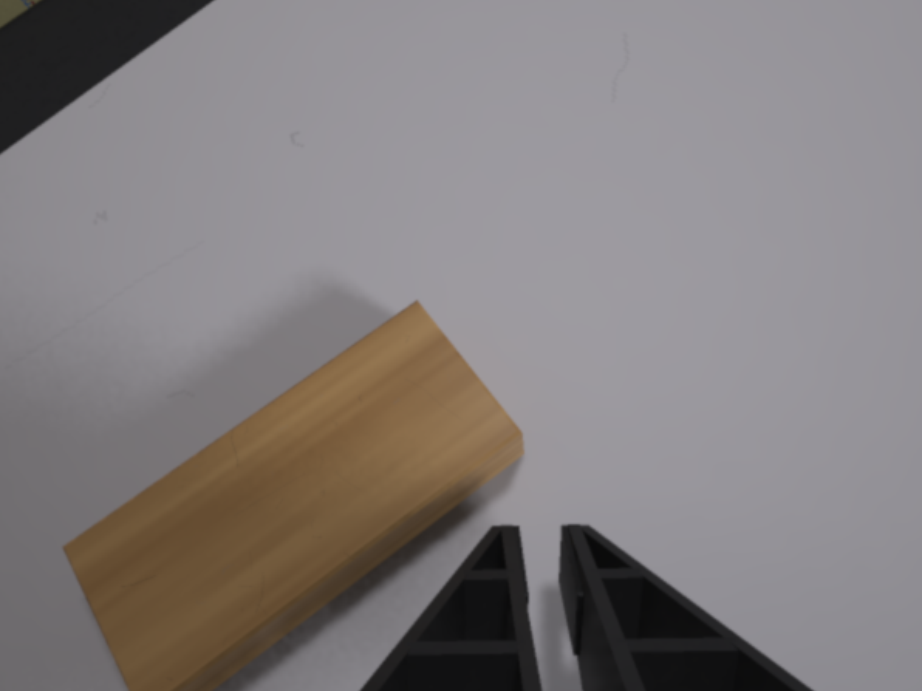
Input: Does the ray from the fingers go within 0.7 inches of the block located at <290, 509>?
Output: no
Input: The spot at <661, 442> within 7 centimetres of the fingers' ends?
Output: yes
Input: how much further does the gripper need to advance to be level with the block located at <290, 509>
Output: The forward distance from the fingertips along the tool axis to the block located at <290, 509> is 0.7 centimetres.
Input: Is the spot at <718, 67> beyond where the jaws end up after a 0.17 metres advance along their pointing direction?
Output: no
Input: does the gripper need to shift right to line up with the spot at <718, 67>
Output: yes
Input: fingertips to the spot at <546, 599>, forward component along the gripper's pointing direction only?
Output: Along the tool axis, the spot at <546, 599> sits beyond the tool tip by 0.7 centimetres.
